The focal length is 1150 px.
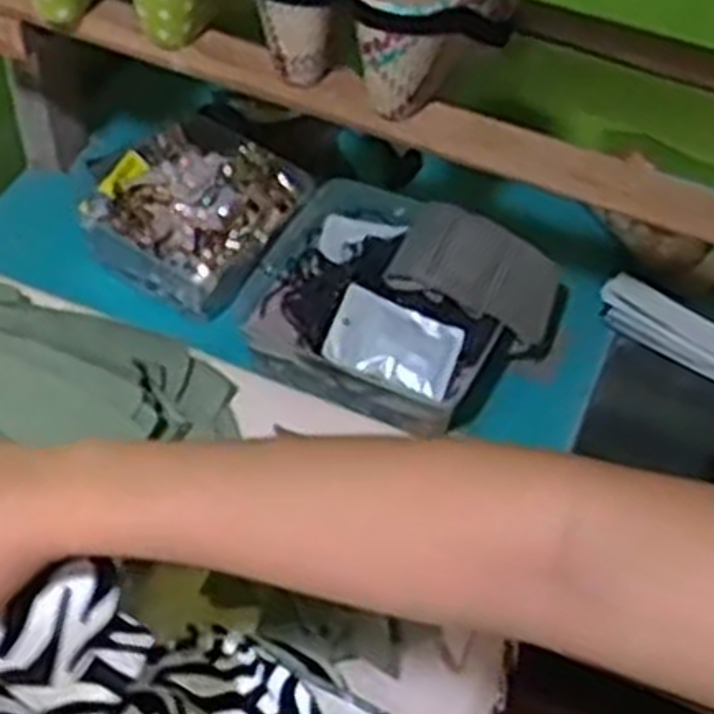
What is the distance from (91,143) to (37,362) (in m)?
0.489

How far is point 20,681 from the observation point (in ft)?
1.568

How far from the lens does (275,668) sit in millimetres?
623

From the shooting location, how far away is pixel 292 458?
42.6 cm

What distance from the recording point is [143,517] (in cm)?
43.4

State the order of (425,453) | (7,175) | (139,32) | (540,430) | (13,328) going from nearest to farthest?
(425,453) → (13,328) → (139,32) → (540,430) → (7,175)

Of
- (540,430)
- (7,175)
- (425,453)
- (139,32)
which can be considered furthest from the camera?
(7,175)

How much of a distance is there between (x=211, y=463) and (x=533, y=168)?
401 mm

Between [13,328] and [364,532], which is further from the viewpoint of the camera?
[13,328]

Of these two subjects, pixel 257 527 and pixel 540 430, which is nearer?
pixel 257 527

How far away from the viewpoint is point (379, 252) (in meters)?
0.972

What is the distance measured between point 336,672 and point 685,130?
0.664 m

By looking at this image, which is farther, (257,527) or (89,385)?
(89,385)

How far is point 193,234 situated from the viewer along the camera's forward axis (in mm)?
955

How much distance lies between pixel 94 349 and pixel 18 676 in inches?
9.95

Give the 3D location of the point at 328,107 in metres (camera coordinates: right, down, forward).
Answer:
(-0.020, -0.172, 0.787)

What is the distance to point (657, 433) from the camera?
3.664 ft

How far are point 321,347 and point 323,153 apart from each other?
321mm

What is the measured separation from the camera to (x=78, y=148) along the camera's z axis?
3.618ft

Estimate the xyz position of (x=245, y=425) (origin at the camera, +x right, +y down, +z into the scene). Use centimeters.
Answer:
(-7.1, 4.3, 74.0)

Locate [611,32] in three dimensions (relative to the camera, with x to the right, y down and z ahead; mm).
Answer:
(197, -251, 870)

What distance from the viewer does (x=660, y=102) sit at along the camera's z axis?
1.044 metres

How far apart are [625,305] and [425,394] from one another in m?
0.214
